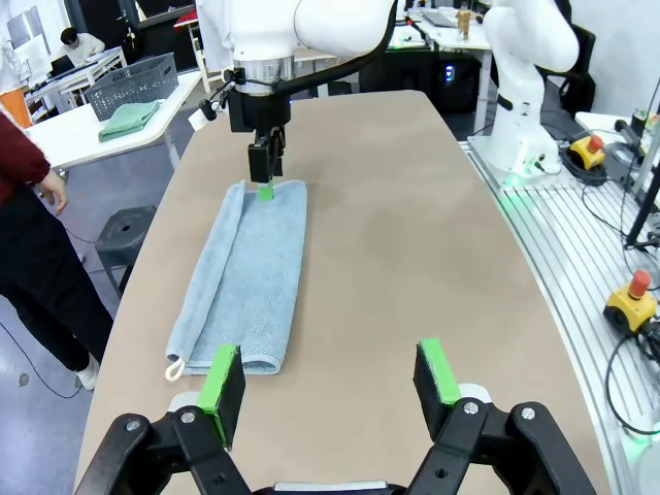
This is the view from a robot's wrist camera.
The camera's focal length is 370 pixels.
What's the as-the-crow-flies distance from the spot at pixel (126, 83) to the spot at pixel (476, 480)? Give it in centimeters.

About 135.2 centimeters.

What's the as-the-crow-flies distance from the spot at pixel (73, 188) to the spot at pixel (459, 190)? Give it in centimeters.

About 308.8 centimeters.

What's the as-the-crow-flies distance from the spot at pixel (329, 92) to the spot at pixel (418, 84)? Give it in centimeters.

About 60.0 centimeters.

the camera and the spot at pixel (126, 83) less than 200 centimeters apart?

yes

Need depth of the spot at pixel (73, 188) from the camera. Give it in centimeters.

It's 257.4 centimeters away.

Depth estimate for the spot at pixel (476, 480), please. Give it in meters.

Its depth is about 0.300 meters.

